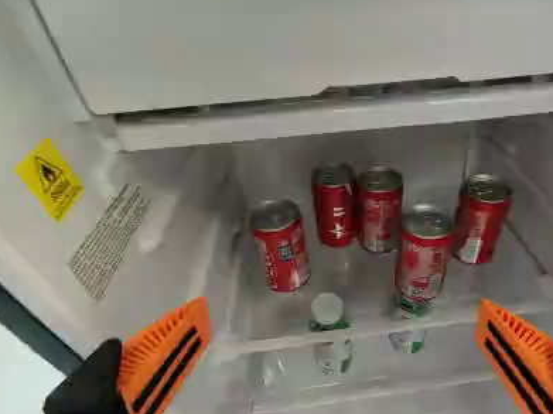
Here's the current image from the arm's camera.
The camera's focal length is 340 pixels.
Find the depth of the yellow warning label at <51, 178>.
about 19.3cm

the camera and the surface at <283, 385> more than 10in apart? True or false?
true

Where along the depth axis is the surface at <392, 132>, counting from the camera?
about 50.7cm

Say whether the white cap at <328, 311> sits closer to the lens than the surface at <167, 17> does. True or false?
false

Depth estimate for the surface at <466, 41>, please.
about 17.6cm

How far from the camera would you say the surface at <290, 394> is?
about 45.3cm

